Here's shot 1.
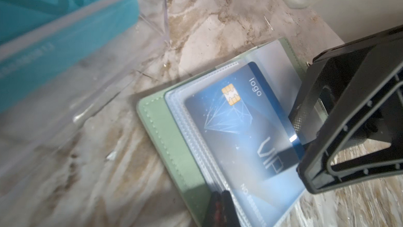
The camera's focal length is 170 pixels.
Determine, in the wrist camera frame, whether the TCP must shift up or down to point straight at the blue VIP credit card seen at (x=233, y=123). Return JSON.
{"answer": "up"}

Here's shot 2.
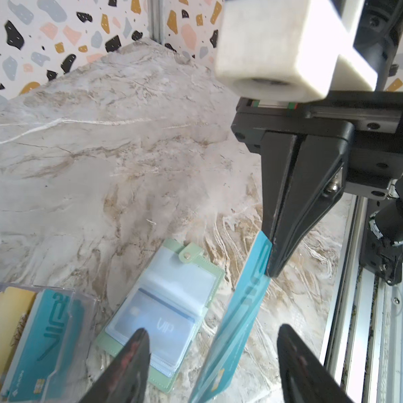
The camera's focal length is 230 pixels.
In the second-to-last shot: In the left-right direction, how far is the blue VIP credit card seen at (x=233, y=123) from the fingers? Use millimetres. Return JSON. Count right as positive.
{"right_mm": 9}

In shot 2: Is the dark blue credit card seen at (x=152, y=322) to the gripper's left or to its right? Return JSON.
{"answer": "left"}

